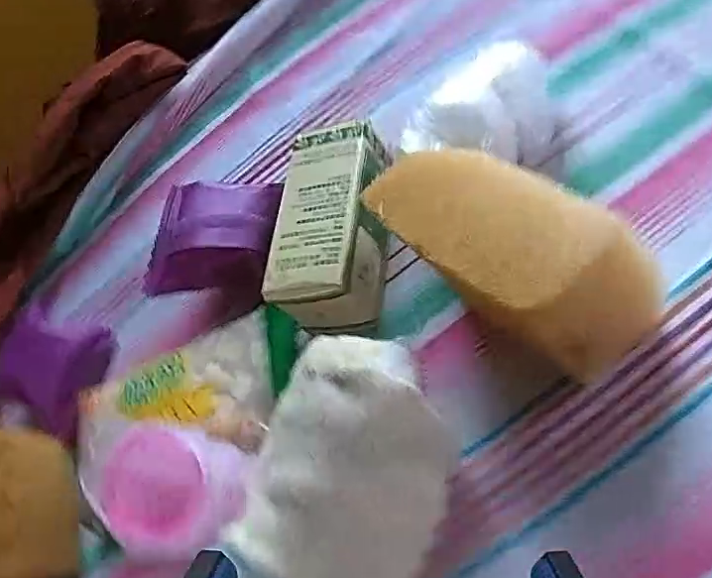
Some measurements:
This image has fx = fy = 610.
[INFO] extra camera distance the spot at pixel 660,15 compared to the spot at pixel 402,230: 6.3 cm
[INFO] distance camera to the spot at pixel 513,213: 14.3 cm
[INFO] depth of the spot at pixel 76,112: 31.4 cm
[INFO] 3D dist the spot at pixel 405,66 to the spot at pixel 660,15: 11.8 cm
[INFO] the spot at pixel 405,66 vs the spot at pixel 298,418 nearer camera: the spot at pixel 298,418
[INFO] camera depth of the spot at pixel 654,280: 14.8 cm
